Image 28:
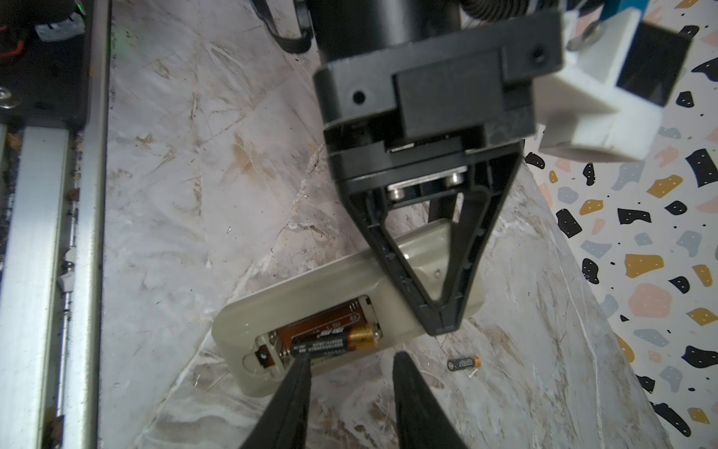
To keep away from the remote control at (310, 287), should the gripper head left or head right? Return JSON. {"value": "right"}
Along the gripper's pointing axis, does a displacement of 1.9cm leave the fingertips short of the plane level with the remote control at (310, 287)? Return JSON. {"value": true}
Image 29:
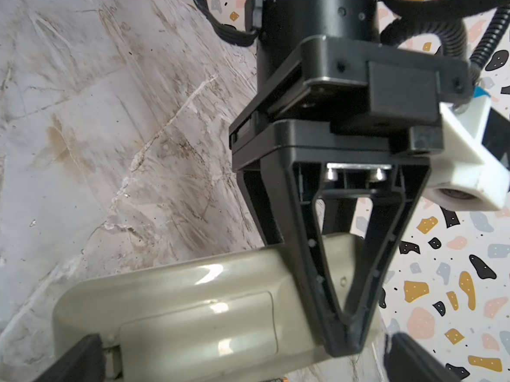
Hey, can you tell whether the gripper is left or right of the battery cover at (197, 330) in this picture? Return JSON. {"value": "right"}
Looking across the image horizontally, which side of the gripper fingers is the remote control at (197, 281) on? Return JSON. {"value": "left"}
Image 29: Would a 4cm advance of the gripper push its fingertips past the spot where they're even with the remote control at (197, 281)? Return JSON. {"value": true}
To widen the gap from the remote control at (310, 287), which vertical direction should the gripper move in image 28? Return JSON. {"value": "down"}
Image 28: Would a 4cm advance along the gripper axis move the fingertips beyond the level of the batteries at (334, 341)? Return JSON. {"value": true}
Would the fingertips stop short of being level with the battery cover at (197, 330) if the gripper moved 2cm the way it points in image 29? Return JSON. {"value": false}
